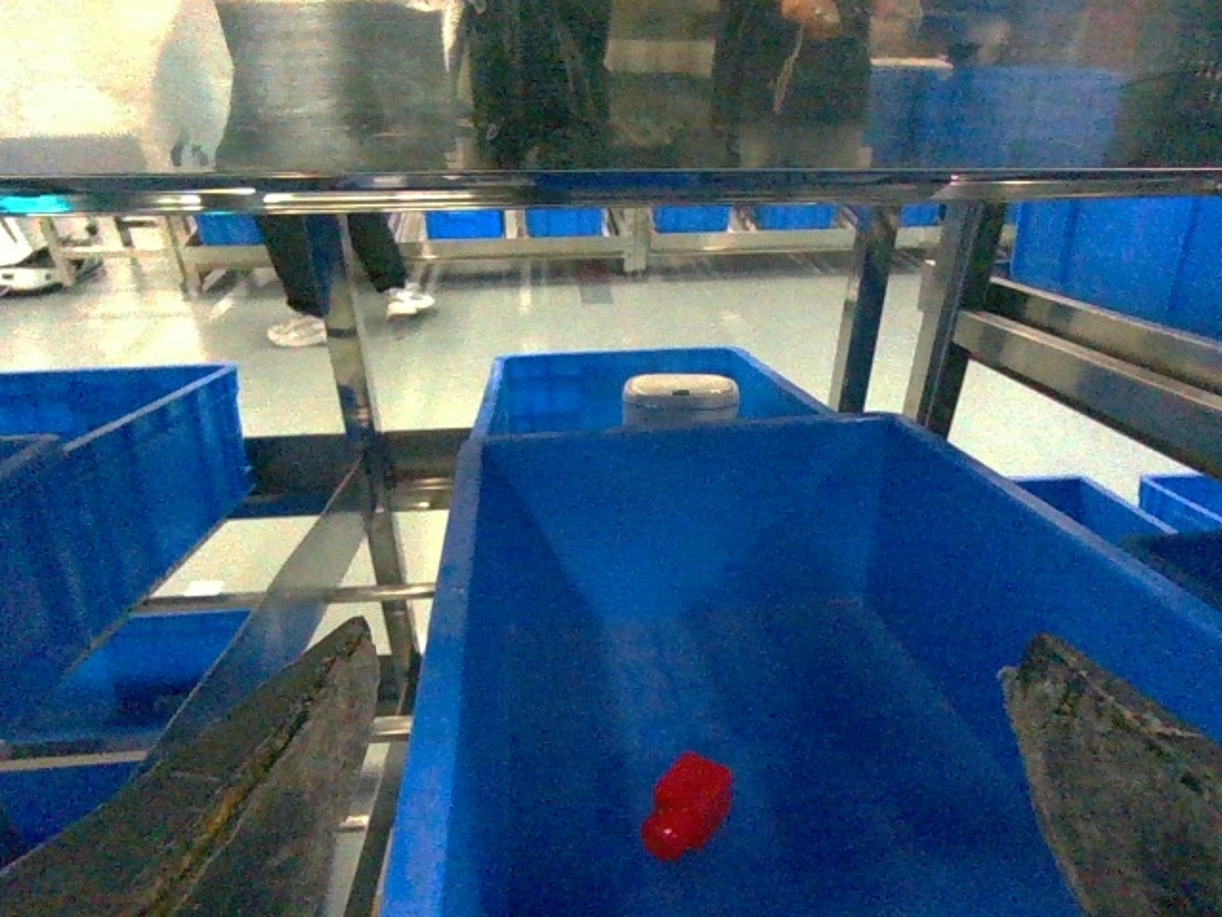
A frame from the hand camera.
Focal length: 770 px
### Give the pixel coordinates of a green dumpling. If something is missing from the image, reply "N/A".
N/A

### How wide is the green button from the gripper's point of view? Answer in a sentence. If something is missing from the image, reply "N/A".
N/A

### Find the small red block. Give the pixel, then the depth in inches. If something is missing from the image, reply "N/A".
column 688, row 805, 16.6 inches

